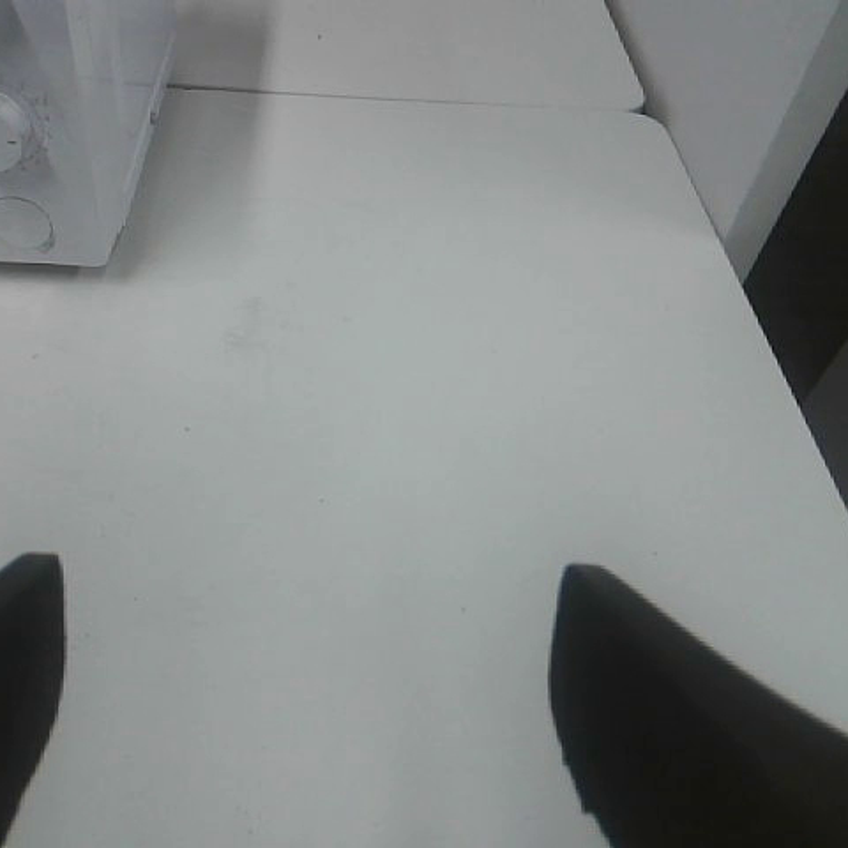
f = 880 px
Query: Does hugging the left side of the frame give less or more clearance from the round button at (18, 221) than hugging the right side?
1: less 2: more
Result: 1: less
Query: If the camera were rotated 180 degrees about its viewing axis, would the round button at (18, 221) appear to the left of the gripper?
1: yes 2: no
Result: 2: no
